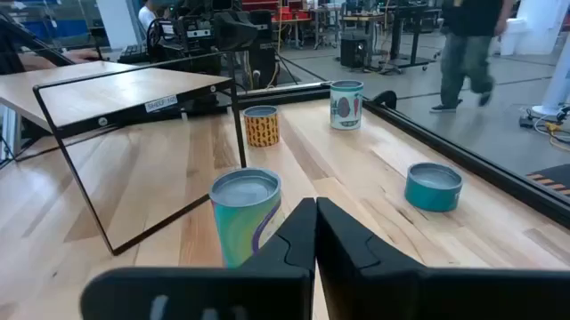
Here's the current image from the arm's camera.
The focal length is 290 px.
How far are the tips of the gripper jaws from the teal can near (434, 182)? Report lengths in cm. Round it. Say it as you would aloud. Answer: thirty centimetres
